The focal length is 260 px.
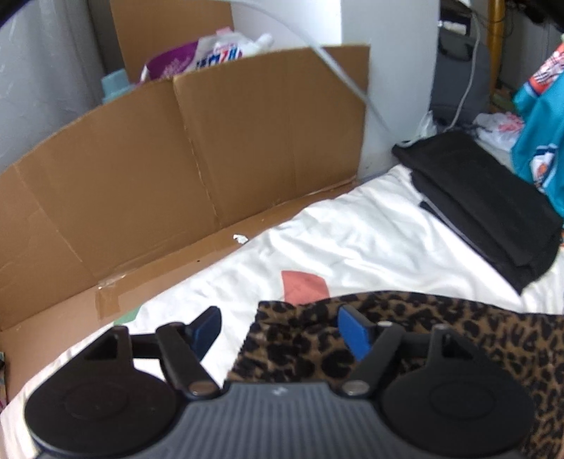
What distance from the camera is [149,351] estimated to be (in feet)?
0.291

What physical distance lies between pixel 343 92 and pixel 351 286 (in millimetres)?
255

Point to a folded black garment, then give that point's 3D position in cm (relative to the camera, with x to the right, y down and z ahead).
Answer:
(486, 205), at (29.7, -6.3, 28.6)

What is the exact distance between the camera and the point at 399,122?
396 millimetres

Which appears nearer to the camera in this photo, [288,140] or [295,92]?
[295,92]

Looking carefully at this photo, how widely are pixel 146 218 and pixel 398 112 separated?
44.3 cm

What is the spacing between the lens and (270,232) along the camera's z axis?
0.328 m

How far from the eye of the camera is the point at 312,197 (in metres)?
0.400

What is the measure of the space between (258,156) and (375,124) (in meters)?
0.205

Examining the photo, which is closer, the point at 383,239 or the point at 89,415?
the point at 89,415

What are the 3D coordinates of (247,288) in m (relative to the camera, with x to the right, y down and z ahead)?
(-0.035, 0.043, 0.280)

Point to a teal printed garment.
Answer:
(543, 141)

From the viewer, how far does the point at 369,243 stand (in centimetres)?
30.4

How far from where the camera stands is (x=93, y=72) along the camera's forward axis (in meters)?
0.218

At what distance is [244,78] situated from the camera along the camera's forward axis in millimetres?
246

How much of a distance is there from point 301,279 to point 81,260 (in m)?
0.321

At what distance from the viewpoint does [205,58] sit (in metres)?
0.250

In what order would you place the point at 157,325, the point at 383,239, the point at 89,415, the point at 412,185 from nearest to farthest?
1. the point at 89,415
2. the point at 157,325
3. the point at 383,239
4. the point at 412,185

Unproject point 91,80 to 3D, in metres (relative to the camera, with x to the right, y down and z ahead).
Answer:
(-0.247, -0.220, 0.220)
